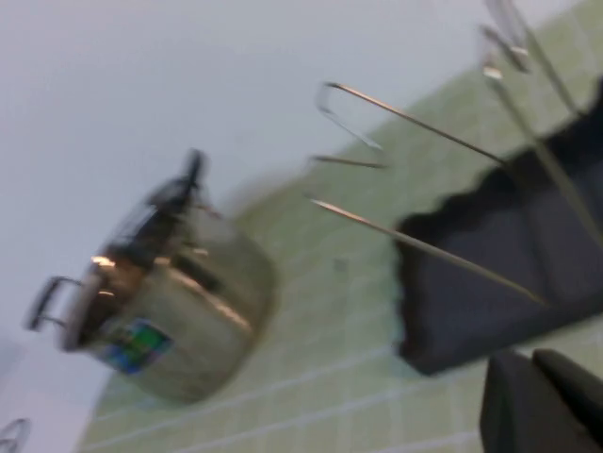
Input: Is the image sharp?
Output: No, it's blurry.
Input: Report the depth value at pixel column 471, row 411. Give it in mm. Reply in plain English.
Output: Maybe 354 millimeters.
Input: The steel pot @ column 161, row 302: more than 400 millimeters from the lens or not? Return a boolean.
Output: true
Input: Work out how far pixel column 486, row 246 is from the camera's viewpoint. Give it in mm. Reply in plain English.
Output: Estimated at 424 millimeters.
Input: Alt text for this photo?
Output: A metal pot and a dark wire rack on a pale green tiled surface, seen at a tilt.
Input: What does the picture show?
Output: A tilted, blurry view shows a shiny metal pot with dark handles, a dark rack-like object with bent metal wires, and a pale green tiled surface.
